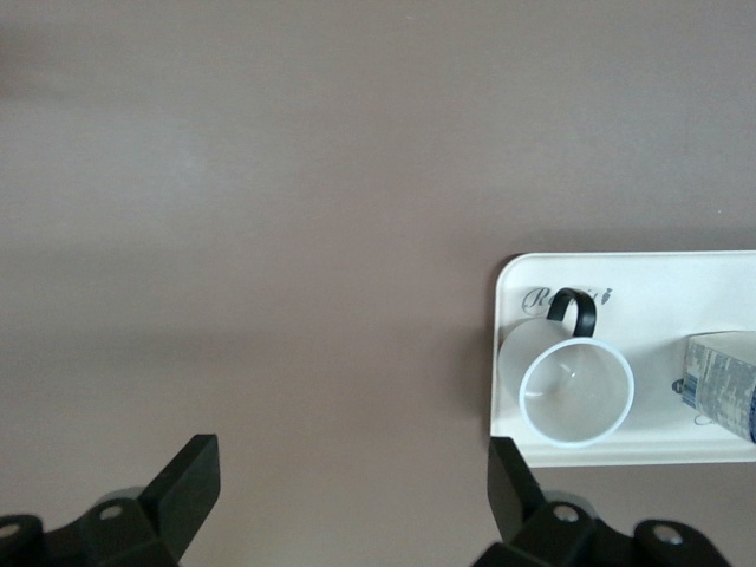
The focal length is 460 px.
To look directly at the cup, should a person facing the camera head-on turn right or left?
A) left B) right
Answer:
A
If the camera pans steadily, which direction, left or right, makes the cup drop out of view soonest?
A) right B) left
Answer:
B
What sign is the tray @ 657,298's horizontal offset from centre if leftward counts as positive, negative or positive?
A) positive B) negative
Answer:
B
